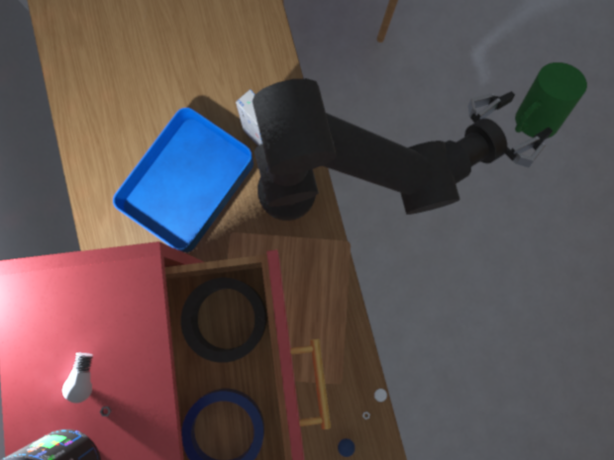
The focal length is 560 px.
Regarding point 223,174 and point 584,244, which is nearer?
point 223,174

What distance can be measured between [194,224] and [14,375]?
597 mm

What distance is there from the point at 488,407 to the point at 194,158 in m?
1.381

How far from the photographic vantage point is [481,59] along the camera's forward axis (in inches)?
82.44

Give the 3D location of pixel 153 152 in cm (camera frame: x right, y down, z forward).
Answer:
(-30.9, -15.5, 112.5)

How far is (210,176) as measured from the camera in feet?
3.812

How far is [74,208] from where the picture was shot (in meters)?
1.148

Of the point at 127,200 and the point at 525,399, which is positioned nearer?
the point at 127,200

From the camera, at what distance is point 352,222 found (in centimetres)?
200.2

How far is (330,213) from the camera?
1.163 metres

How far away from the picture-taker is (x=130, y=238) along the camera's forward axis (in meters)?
1.144

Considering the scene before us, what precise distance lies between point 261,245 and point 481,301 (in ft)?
3.654

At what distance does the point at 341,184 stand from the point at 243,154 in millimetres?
886

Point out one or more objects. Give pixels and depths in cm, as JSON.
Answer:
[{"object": "mug", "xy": [551, 99], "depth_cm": 94.8}, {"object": "bulb", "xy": [79, 380], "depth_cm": 55.7}]

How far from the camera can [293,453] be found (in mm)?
594

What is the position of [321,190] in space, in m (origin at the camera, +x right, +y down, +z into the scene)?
(0.030, -0.083, 1.168)

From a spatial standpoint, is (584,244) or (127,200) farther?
(584,244)

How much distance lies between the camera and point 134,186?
3.759ft
